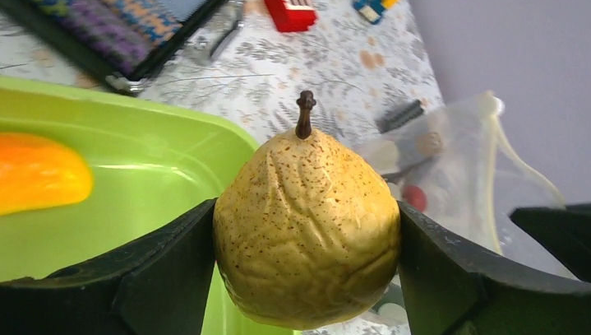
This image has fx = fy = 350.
Compared to the spot at [250, 170], how much farther from the lens is the spot at [18, 206], in cm?

12.7

Do you think the spot at [211, 11] or the spot at [25, 216] is closer to the camera?

spot at [25, 216]

Camera distance of the spot at [180, 256], in cm?

10.3

What is the distance between the spot at [25, 216] and the spot at [211, 11], measured point to point, in cm?

27.1

Checking: how far is the spot at [140, 48] from my camera right now, in cm?

32.3

Is the spot at [427, 306] more than 5.5 cm from where the picture was taken? Answer yes or no.

yes

What's the 3D distance the spot at [140, 48] to the spot at [180, 256], in cm?

27.8

Please determine how far apart the spot at [427, 306] and the spot at [18, 206] are. Measure in cm.

26.7

